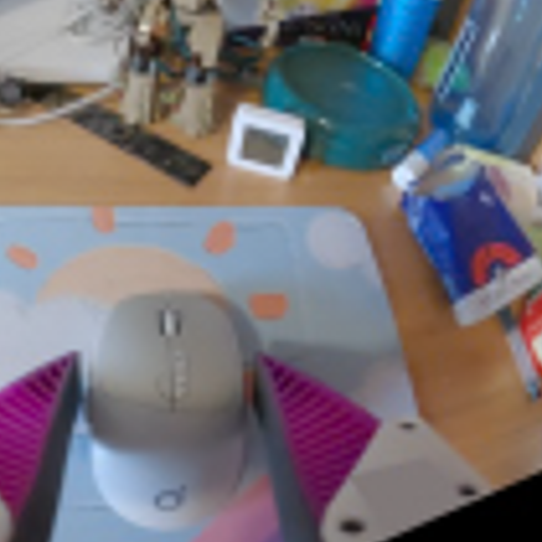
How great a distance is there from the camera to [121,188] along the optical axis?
26.2 cm

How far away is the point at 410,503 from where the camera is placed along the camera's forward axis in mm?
83

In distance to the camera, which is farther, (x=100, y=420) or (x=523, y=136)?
(x=523, y=136)

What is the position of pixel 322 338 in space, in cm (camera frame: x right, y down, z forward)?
(2.8, 3.6, 23.7)

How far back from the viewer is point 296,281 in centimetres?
25.3

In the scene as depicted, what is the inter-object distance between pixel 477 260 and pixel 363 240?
7.6 centimetres

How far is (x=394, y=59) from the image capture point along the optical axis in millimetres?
343

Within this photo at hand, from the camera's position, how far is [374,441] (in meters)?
0.111

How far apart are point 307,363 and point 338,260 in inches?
2.67

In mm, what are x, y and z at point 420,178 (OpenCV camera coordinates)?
(105, -58, 295)

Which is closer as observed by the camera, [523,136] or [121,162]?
[121,162]

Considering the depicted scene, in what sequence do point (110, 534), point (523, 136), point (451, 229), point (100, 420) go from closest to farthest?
point (100, 420), point (110, 534), point (451, 229), point (523, 136)

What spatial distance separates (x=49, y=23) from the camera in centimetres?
30.8

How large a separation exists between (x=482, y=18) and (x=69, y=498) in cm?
38.1

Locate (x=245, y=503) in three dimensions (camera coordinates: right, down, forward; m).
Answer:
(-0.005, 0.106, 0.185)

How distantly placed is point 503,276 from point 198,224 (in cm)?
19.1

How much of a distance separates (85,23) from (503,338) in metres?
0.389

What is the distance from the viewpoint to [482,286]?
0.252 metres

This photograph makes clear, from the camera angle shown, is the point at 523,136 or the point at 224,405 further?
the point at 523,136

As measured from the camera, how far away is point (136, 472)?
0.147 metres

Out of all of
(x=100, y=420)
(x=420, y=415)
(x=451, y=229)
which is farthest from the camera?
(x=451, y=229)

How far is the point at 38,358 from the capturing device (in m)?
0.195

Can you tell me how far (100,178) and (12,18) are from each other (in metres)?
0.203
